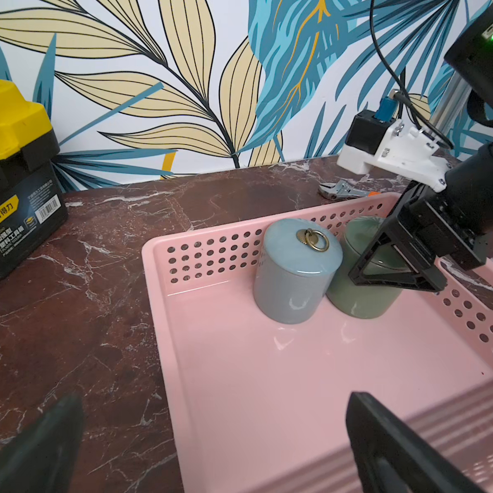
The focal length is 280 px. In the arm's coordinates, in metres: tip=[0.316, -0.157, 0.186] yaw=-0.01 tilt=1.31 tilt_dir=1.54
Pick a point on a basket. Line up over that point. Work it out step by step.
Basket: pixel (491, 379)
Spot straight below the gripper: (203, 474)
Gap right in the picture ~ 0.296 m
Gap up in the picture ~ 0.090 m
Picture right, in the arm's axes = (cos(yaw), sin(yaw)) = (cos(-0.01), sin(-0.01)) = (1.000, -0.010)
Picture up, in the arm's axes = (-sin(yaw), cos(yaw)) = (0.010, 1.000)
Move = gap right * picture right + gap up * picture up = 0.296 * (1.000, -0.010) + 0.090 * (0.010, 1.000) = (0.297, 0.087) m
New position = tip + move = (0.316, -0.157) + (0.297, 0.087) = (0.613, -0.070) m
Distance to move = sqrt(0.297**2 + 0.087**2) = 0.309 m
Already lined up (within 0.02 m)? 0.309 >= 0.02, so no
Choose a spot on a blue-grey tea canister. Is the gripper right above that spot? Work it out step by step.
Blue-grey tea canister: pixel (301, 252)
Spot straight below the gripper: (203, 474)
Gap right in the picture ~ 0.090 m
Gap up in the picture ~ 0.160 m
Picture right, in the arm's axes = (cos(yaw), sin(yaw)) = (cos(-0.01), sin(-0.01)) = (1.000, -0.010)
Picture up, in the arm's axes = (-sin(yaw), cos(yaw)) = (0.010, 1.000)
Move = gap right * picture right + gap up * picture up = 0.090 * (1.000, -0.010) + 0.160 * (0.010, 1.000) = (0.092, 0.159) m
New position = tip + move = (0.316, -0.157) + (0.092, 0.159) = (0.408, 0.002) m
Distance to move = sqrt(0.092**2 + 0.159**2) = 0.184 m
Lined up (within 0.02 m)? 0.184 >= 0.02, so no
